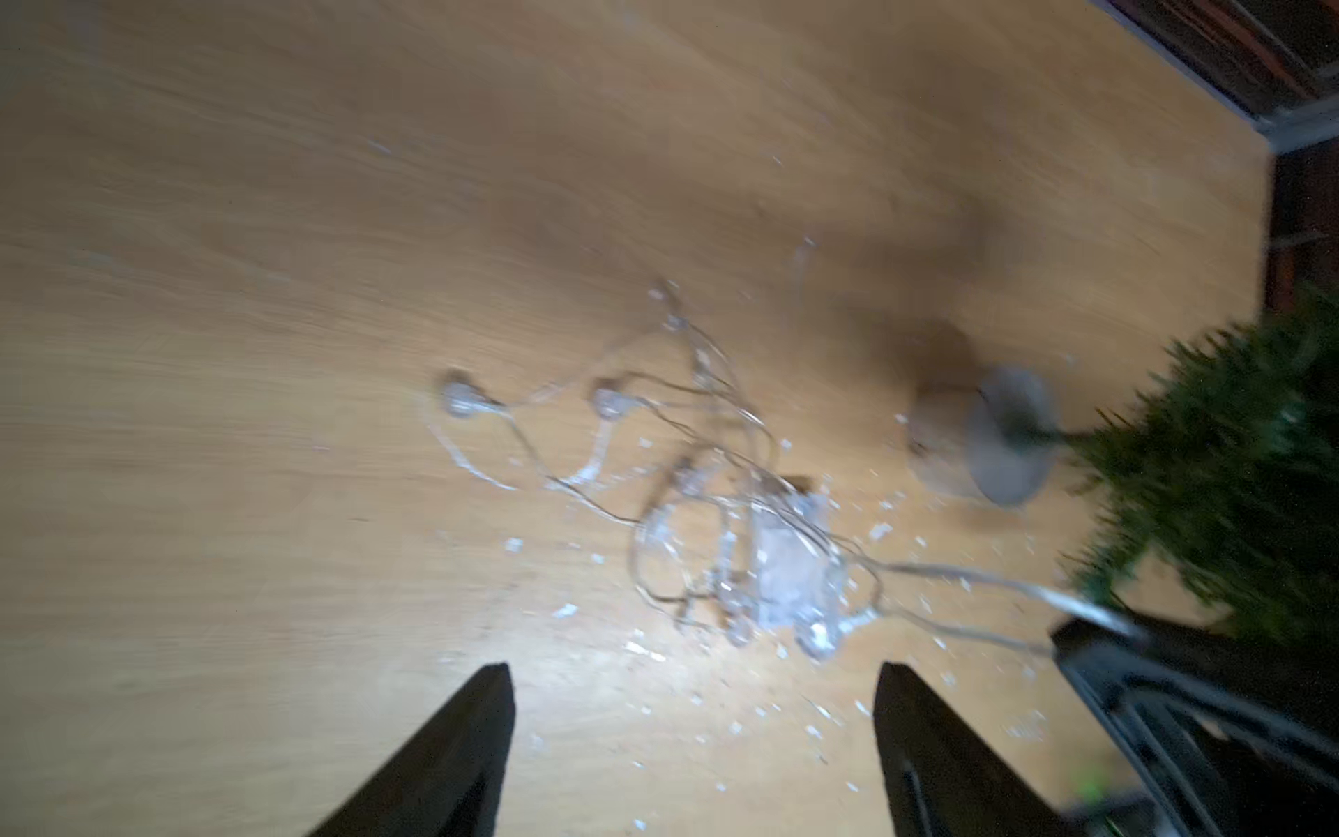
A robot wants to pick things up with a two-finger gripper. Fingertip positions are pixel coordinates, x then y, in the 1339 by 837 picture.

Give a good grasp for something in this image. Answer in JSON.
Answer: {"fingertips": [[944, 382], [958, 509]]}

